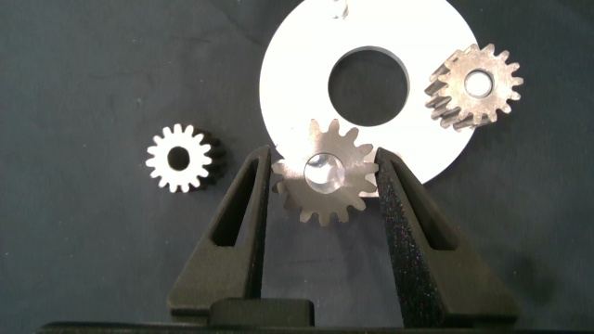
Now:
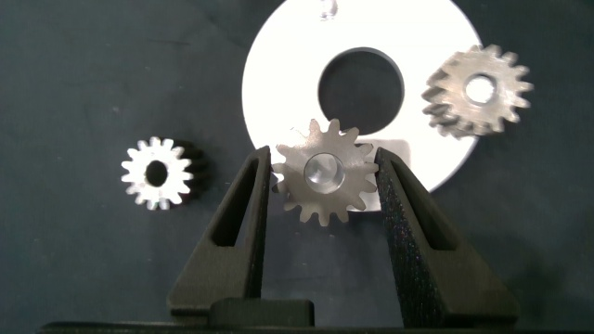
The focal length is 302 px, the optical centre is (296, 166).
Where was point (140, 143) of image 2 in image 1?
[165, 130]
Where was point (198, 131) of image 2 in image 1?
[216, 121]
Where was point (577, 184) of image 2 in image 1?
[567, 174]
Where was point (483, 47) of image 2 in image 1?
[480, 46]
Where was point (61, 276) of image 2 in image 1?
[83, 257]
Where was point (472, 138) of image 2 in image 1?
[471, 129]
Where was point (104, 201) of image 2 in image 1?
[125, 187]
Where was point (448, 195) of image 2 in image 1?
[448, 182]
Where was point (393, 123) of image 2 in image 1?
[398, 116]
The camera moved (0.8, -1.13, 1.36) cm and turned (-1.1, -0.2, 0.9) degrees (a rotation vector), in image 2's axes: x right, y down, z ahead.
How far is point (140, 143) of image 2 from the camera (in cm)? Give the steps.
Same point in image 1: (165, 130)
Lens distortion: small
Corrected for the turn = (165, 130) rotated by (1.1, 0.2, -0.9) degrees = (165, 126)
Shift in x = 165 - 140 = 25 px
Pixels from centre = 165 - 296 = -131 px
Depth = (focal length × move right - pixels from centre × move ahead) / shift = (302 × 0.8 - (-131) × 1.36) / 25 = (241.6 - (-178.16)) / 25 = 419.76 / 25 = 16.8 cm
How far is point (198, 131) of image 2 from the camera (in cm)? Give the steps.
Same point in image 1: (216, 121)
Lens distortion: small
Corrected for the turn = (216, 121) rotated by (1.1, 0.2, -0.9) degrees = (216, 116)
Shift in x = 216 - 198 = 18 px
Pixels from centre = 216 - 296 = -80 px
Depth = (focal length × move right - pixels from centre × move ahead) / shift = (302 × 0.8 - (-80) × 1.36) / 18 = (241.6 - (-108.8)) / 18 = 350.4 / 18 = 19.5 cm
